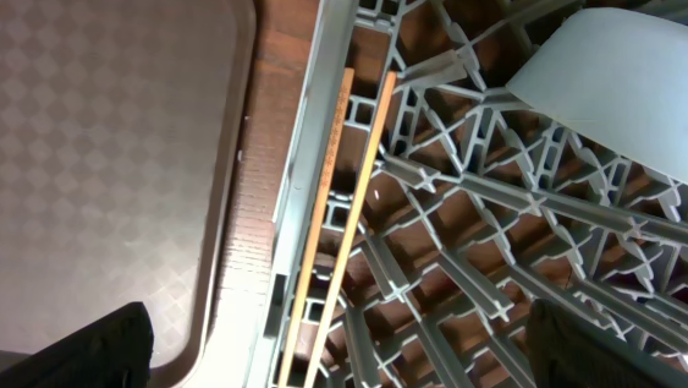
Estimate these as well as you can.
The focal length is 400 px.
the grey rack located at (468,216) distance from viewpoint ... 28 centimeters.
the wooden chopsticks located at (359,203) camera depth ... 25 centimeters.
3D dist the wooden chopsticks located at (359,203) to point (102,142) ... 17 centimeters.
